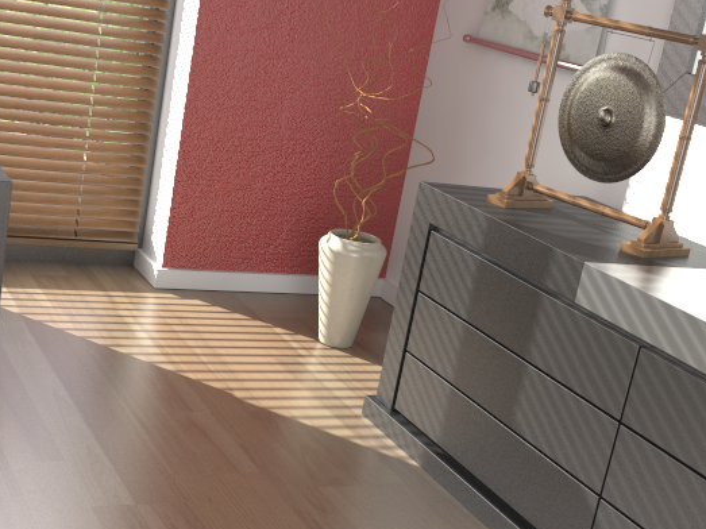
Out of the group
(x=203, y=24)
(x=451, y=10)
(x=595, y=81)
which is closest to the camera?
(x=595, y=81)

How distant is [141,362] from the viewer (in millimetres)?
3057

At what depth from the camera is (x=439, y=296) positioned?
2.74 metres

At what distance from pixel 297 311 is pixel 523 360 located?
1.40 meters

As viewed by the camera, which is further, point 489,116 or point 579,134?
point 489,116

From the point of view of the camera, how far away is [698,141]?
2821 millimetres

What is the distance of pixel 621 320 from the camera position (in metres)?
2.19

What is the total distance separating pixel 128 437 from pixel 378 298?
5.21 feet

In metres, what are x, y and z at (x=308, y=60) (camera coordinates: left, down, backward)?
(0.14, -0.63, -3.72)

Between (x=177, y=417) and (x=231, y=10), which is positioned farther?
(x=231, y=10)

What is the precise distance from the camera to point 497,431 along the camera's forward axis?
251 cm

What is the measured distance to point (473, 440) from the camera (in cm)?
259

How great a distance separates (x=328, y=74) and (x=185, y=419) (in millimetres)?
1421

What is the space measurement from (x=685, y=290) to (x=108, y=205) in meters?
2.08

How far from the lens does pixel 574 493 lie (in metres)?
2.28

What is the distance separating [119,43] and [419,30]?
0.95 meters

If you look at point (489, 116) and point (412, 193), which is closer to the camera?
point (489, 116)

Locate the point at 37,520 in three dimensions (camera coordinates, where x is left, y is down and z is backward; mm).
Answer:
(580, 469, -2175)

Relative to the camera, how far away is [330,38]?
3.73 m

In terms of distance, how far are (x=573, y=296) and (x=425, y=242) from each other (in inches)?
22.2

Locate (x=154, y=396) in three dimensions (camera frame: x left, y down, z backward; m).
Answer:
(0.48, 0.32, -2.86)

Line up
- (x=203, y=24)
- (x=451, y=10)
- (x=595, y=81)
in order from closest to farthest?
(x=595, y=81)
(x=203, y=24)
(x=451, y=10)

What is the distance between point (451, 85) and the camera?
3.78m
